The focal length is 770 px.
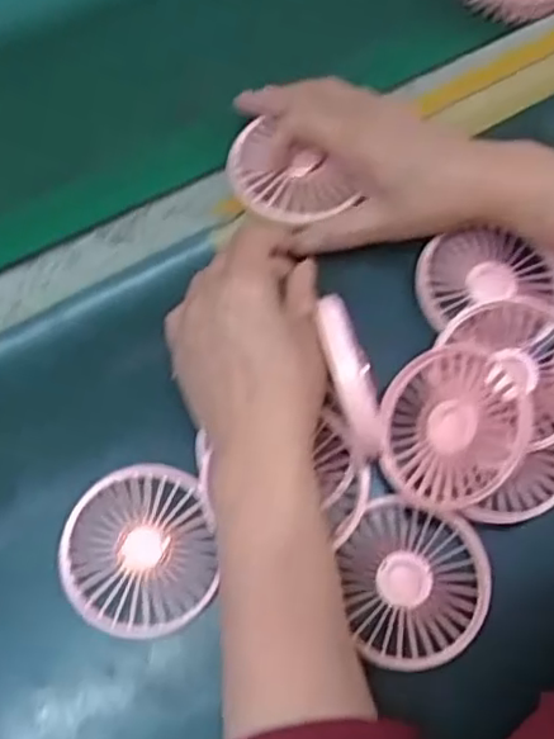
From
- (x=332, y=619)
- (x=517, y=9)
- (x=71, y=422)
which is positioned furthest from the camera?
(x=517, y=9)

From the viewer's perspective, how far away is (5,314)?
45.9cm

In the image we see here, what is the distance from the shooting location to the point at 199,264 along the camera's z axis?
0.46 metres

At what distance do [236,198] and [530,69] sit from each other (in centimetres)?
21.9

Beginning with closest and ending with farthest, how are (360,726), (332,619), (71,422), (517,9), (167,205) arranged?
(360,726), (332,619), (71,422), (167,205), (517,9)

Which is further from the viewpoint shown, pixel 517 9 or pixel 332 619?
pixel 517 9

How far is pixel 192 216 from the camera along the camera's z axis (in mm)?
486

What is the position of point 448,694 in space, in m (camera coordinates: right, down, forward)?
(0.093, 0.177, 0.416)

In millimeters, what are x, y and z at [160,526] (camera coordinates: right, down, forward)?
(-64, 86, 417)

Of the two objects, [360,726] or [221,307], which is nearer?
[360,726]

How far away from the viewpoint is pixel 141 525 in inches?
16.41

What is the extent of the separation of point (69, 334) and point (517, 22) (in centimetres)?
38.0

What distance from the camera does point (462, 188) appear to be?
447 millimetres

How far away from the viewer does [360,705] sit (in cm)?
36.3

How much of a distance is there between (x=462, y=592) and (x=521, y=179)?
236mm

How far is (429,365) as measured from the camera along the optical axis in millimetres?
444

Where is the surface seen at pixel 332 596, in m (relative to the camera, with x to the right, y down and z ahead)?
(0.028, 0.115, 0.385)

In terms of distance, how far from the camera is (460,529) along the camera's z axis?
427 millimetres

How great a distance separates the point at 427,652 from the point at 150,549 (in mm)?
158

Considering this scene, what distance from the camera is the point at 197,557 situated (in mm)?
412

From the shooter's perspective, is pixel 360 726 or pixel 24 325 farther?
pixel 24 325

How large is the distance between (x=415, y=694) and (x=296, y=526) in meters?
0.12

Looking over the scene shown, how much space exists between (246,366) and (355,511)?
0.341 ft
